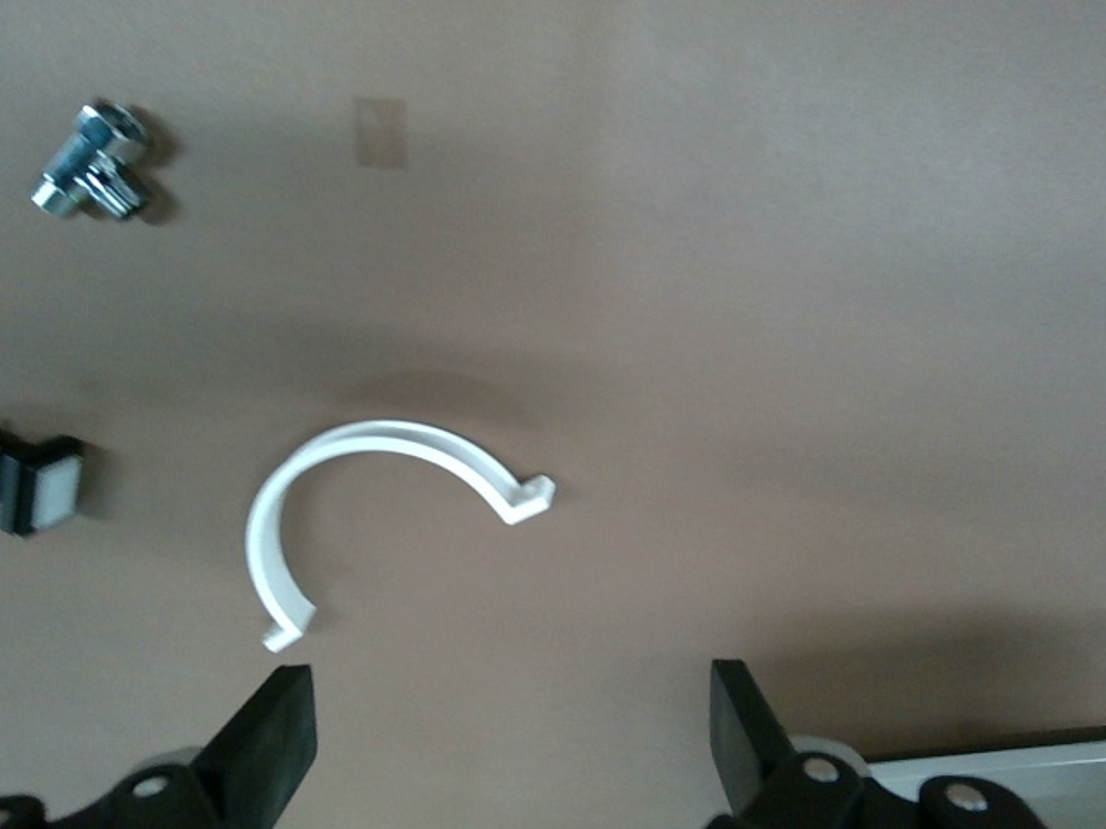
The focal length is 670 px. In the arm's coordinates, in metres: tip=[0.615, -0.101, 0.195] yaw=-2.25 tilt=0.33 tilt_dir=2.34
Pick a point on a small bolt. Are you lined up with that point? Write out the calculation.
Small bolt: pixel (95, 159)
Going straight down, the gripper lands at: (552, 383)
Offset right in the picture ≈ -0.201 m
Offset up in the picture ≈ 0.115 m
Picture right, in the arm's axes = (cos(yaw), sin(yaw)) = (cos(-2.25), sin(-2.25)) = (-0.628, -0.778)
Picture up, in the arm's axes = (-sin(yaw), cos(yaw)) = (0.778, -0.628)
Move = offset right × picture right + offset up × picture up = -0.201 × (-0.628, -0.778) + 0.115 × (0.778, -0.628) = (0.216, 0.084) m
Goal = tip + move = (0.615, -0.101) + (0.216, 0.084) = (0.831, -0.017) m
Length of the move = √(0.216² + 0.084²) = 0.232 m
Lined up (within 0.02 m)? 0.232 ≥ 0.02, so no
